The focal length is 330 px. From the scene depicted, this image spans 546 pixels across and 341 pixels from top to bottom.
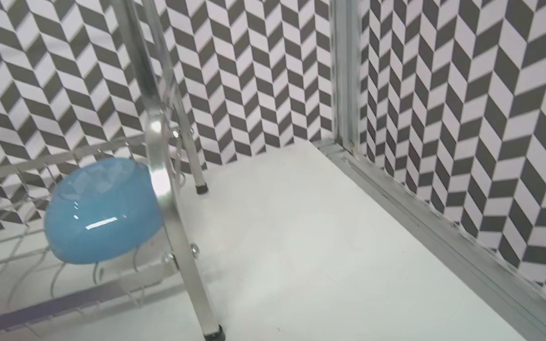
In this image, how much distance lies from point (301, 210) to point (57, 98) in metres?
0.341

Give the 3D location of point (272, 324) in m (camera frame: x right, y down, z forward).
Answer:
(0.000, 0.117, 0.260)

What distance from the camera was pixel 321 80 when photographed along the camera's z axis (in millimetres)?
540

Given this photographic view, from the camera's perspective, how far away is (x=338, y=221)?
0.366m

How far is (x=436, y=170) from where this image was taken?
40.2 centimetres

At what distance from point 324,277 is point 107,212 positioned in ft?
0.638

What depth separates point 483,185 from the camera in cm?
34.2

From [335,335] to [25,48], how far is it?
1.480 ft

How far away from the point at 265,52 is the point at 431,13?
0.705 feet

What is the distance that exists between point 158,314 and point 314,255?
0.153 metres

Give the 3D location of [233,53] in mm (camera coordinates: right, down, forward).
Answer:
(-56, -151, 477)

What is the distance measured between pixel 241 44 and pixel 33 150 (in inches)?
12.42

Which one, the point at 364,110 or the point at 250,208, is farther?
the point at 364,110

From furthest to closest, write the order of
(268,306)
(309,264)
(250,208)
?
(250,208) > (309,264) > (268,306)

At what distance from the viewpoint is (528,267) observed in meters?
0.308

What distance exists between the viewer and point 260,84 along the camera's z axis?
19.99 inches

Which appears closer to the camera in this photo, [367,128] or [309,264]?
[309,264]

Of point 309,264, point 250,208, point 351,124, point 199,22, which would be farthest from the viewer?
point 351,124

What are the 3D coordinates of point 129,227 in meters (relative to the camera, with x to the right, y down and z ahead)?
(-0.118, 0.044, 0.264)

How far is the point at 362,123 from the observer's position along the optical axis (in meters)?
0.552

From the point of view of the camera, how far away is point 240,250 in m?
0.336

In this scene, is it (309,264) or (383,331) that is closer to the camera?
(383,331)

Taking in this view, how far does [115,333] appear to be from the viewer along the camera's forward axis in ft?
0.850
